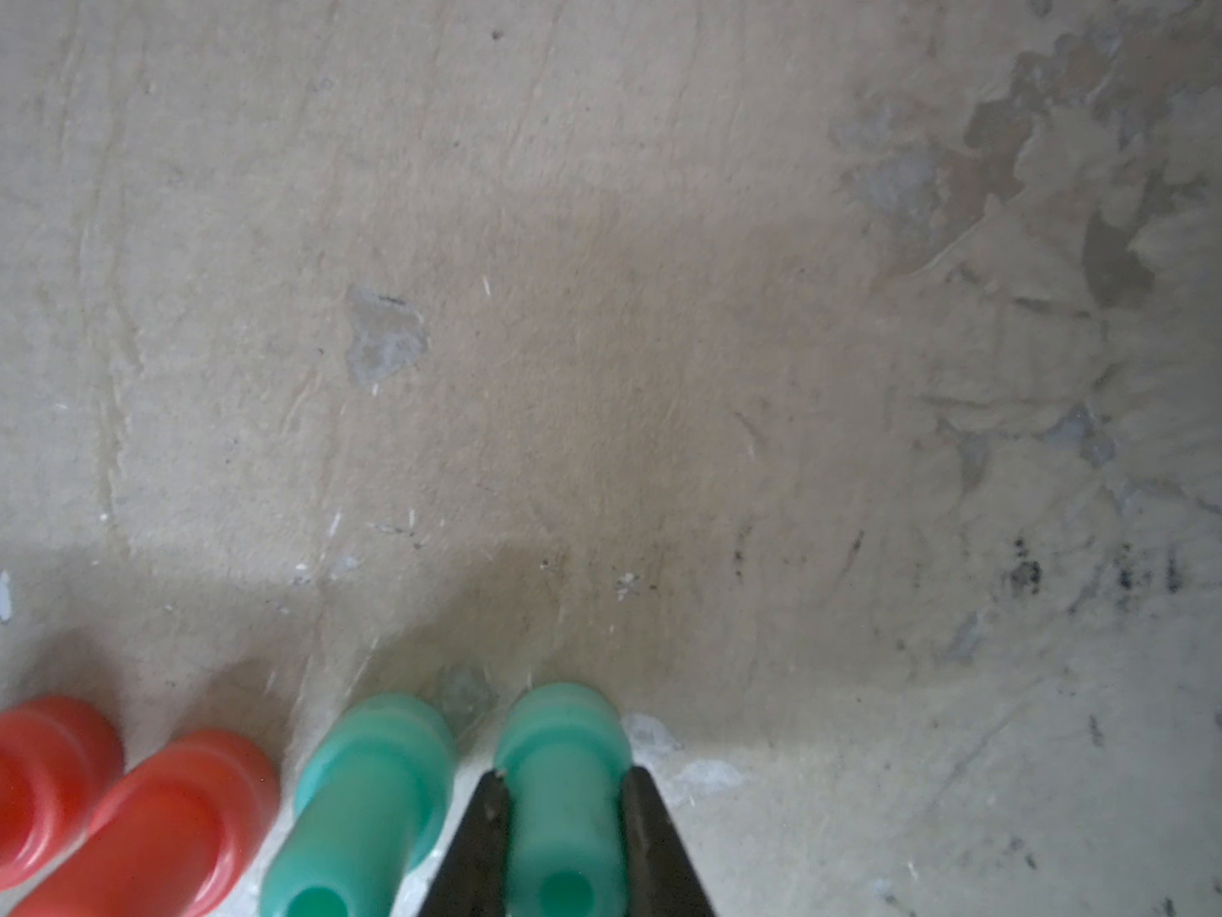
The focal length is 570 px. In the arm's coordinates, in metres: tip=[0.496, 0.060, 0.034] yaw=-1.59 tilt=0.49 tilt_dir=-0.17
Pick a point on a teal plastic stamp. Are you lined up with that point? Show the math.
Teal plastic stamp: at (564, 886)
Spot straight below the gripper: (563, 801)
Error right in the picture ~ -0.002 m
Error up in the picture ~ -0.001 m
Picture right, in the arm's axes = (cos(yaw), sin(yaw)) = (cos(-1.59), sin(-1.59)) = (-0.019, -1.000)
Picture up, in the arm's axes = (-sin(yaw), cos(yaw)) = (1.000, -0.019)
Move = error right * picture right + error up * picture up = -0.002 * (-0.019, -1.000) + (-0.001) * (1.000, -0.019) = (-0.001, 0.002) m
New position = tip + move = (0.496, 0.060) + (-0.001, 0.002) = (0.495, 0.062) m
Distance to move = sqrt((-0.001)**2 + 0.002**2) = 0.002 m
Lined up (within 0.02 m)? 0.002 < 0.02, so yes
